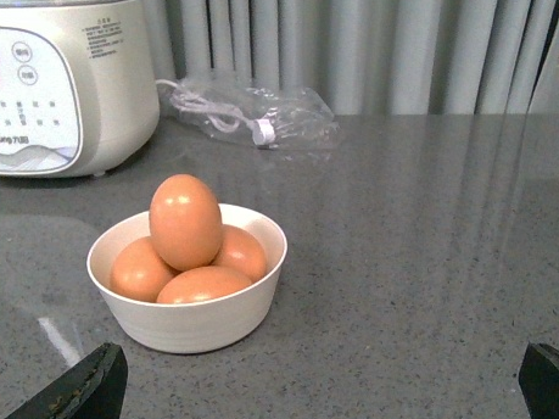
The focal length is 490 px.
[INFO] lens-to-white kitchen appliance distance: 40.8 centimetres
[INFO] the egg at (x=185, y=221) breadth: 4.0 centimetres
